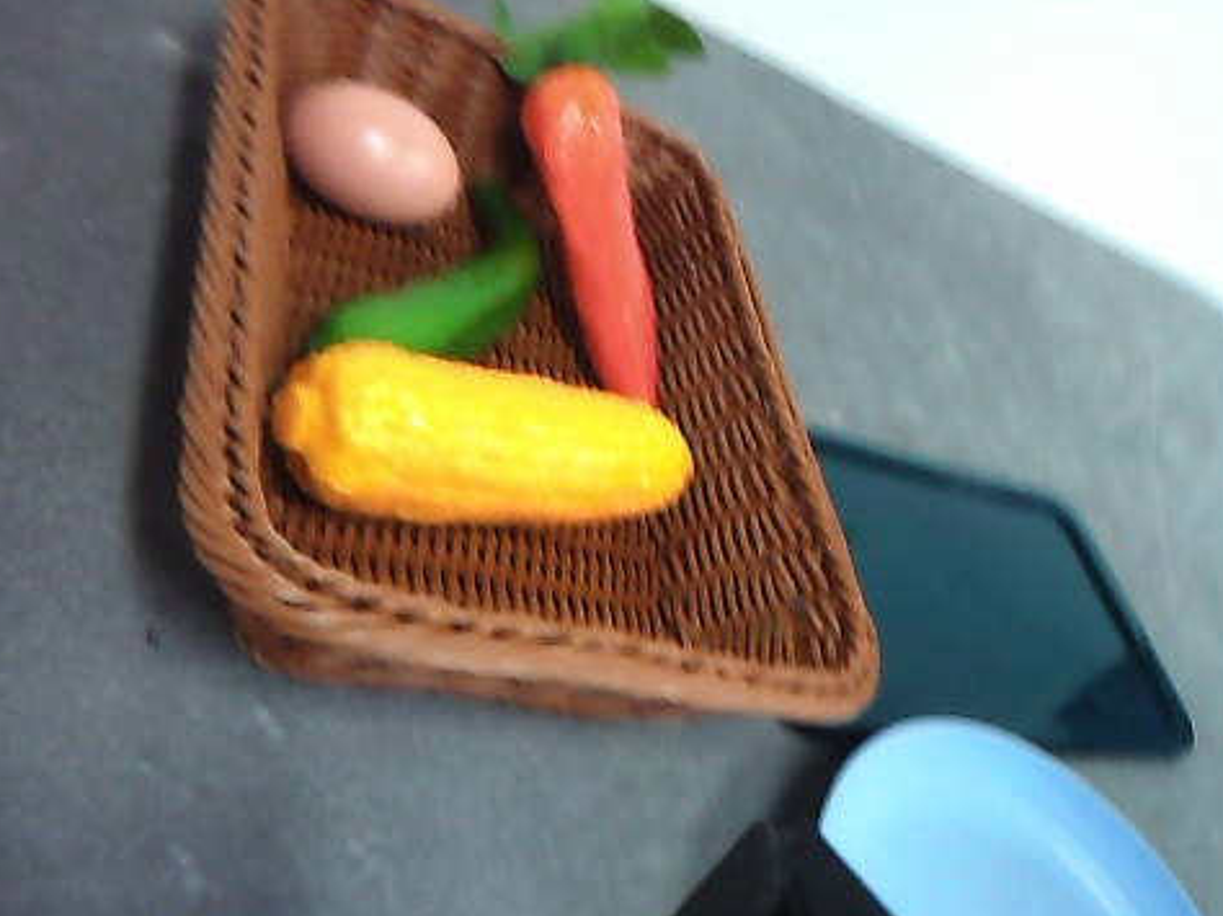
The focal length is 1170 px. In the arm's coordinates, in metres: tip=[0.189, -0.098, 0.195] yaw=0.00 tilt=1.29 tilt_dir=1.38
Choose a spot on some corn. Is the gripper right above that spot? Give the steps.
Corn: pixel (483, 445)
Where the gripper would land: below the image
Error right in the image ≈ -0.027 m
Error up in the image ≈ 0.196 m
Image right, in the arm's axes = (cos(yaw), sin(yaw)) = (cos(0.00), sin(0.00)) = (1.000, 0.000)
Image up, in the arm's axes = (-sin(yaw), cos(yaw)) = (0.000, 1.000)
Move = error right × image right + error up × image up = -0.027 × (1.000, 0.000) + 0.196 × (0.000, 1.000) = (-0.027, 0.196) m
Goal = tip + move = (0.189, -0.098) + (-0.027, 0.196) = (0.162, 0.098) m
Length of the move = √((-0.027)² + 0.196²) = 0.198 m
Lined up (within 0.02 m)? 0.198 ≥ 0.02, so no
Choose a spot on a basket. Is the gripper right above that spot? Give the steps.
Basket: pixel (535, 651)
Where the gripper would land: below the image
Error right in the image ≈ 0.000 m
Error up in the image ≈ 0.126 m
Image right, in the arm's axes = (cos(yaw), sin(yaw)) = (cos(0.00), sin(0.00)) = (1.000, 0.000)
Image up, in the arm's axes = (-sin(yaw), cos(yaw)) = (0.000, 1.000)
Move = error right × image right + error up × image up = 0.000 × (1.000, 0.000) + 0.126 × (0.000, 1.000) = (0.000, 0.126) m
Goal = tip + move = (0.189, -0.098) + (0.000, 0.126) = (0.189, 0.028) m
Length of the move = √(0.000² + 0.126²) = 0.126 m
Lined up (within 0.02 m)? 0.126 ≥ 0.02, so no
